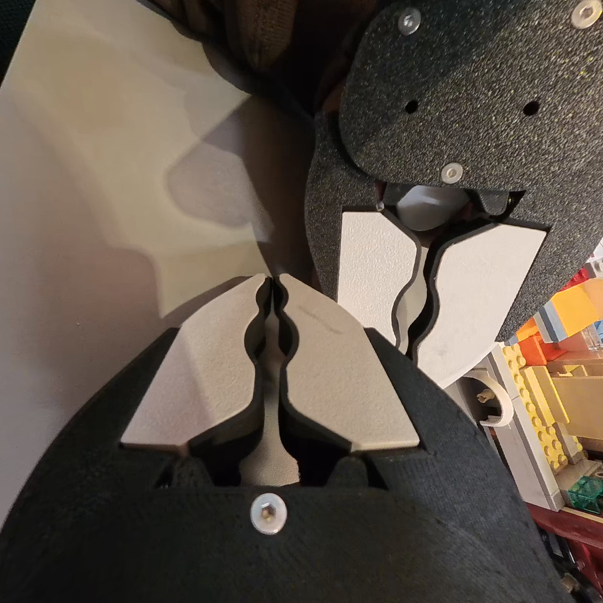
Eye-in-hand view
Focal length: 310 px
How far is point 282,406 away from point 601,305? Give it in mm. 192 millimeters
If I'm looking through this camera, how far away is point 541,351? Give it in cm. 19.1 centimeters
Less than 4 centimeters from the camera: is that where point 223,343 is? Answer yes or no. No
